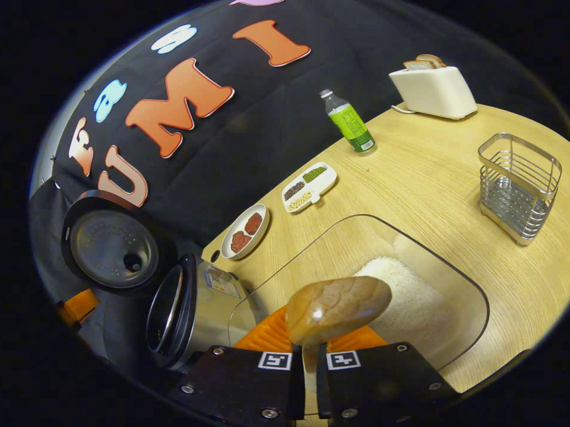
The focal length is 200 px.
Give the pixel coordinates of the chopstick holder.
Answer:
(519, 186)

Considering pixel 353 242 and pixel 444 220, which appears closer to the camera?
pixel 444 220

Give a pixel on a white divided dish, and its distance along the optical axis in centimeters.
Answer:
(309, 186), 47.0 centimeters

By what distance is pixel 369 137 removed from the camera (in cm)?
37.9

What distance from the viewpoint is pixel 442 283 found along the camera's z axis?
0.135 metres

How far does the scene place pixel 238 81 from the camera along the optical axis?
462mm

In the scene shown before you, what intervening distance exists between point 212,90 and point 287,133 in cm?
32.1

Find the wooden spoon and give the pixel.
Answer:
(338, 308)

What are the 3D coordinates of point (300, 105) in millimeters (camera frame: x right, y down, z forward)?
(40, -407, 535)

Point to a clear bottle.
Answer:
(350,121)

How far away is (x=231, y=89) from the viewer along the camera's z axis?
474 millimetres

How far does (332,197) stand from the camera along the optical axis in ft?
1.301

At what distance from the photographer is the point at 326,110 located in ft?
1.195

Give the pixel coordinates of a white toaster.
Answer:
(433, 88)

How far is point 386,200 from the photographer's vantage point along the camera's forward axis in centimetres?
28.4

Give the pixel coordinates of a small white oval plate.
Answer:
(245, 231)

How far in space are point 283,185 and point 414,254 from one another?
0.497 meters

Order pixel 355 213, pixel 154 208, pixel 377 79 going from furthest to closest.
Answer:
pixel 154 208, pixel 377 79, pixel 355 213

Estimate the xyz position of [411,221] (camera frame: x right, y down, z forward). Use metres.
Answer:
(0.176, 0.012, 0.224)

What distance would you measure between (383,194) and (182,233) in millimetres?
840

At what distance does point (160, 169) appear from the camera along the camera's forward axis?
608 millimetres

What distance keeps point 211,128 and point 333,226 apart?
1.770 ft

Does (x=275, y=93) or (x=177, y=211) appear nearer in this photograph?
(x=275, y=93)
